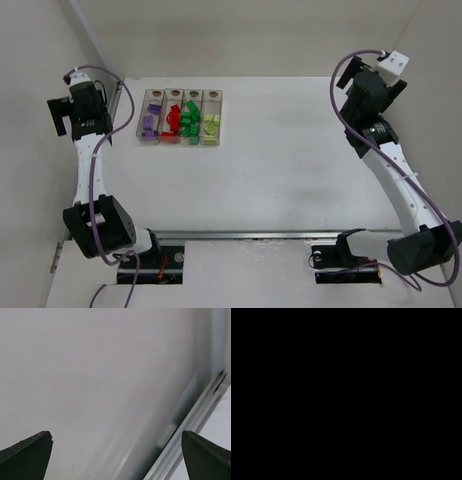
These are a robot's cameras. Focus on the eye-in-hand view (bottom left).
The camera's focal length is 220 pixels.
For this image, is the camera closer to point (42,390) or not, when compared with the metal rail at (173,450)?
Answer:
Yes
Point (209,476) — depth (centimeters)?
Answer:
9.8 cm
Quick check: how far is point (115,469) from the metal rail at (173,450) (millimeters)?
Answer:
149 mm
